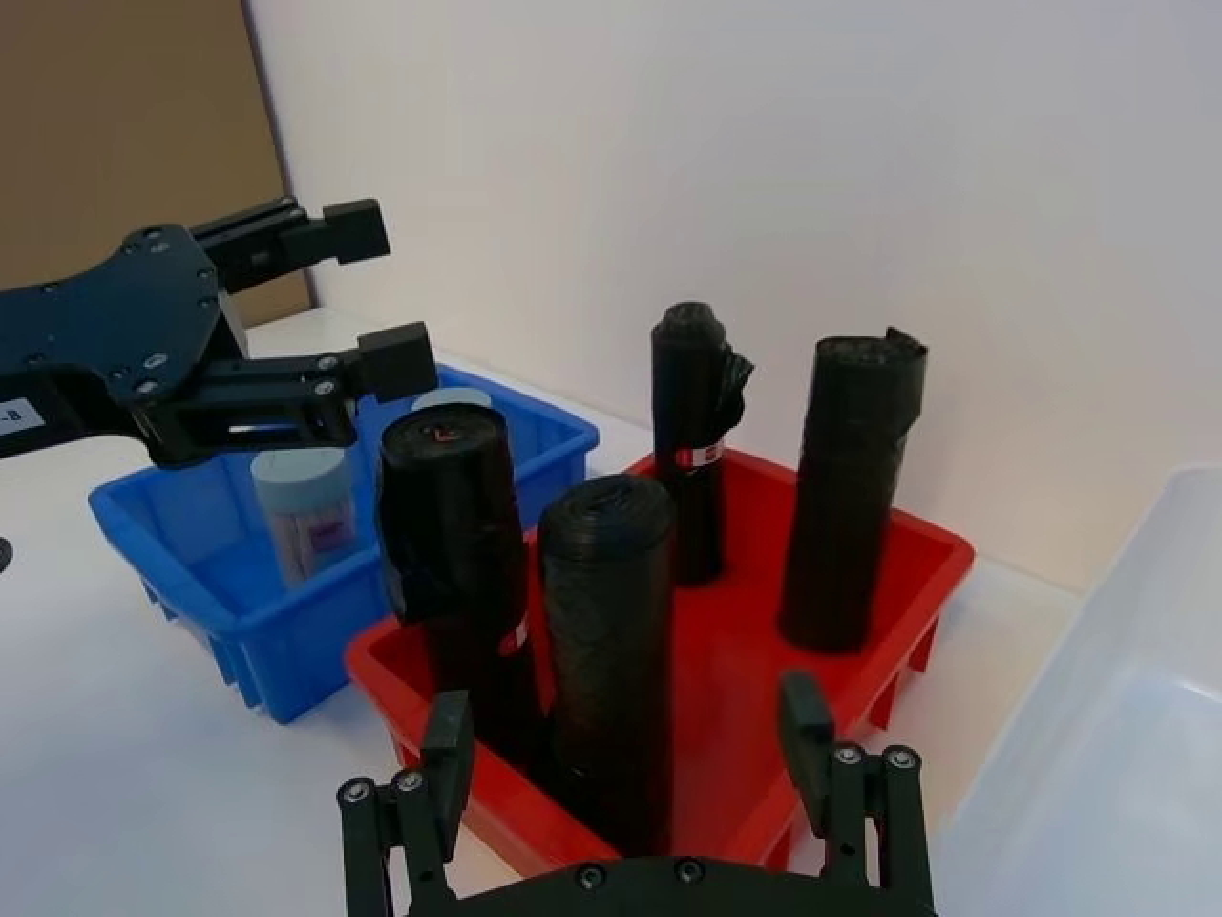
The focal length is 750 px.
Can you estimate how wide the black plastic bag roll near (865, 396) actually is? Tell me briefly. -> Somewhere near 4.2 centimetres.
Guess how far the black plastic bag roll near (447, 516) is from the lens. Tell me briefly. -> Estimated at 26.2 centimetres.
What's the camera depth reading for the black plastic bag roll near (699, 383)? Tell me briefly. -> I'd estimate 37.1 centimetres.
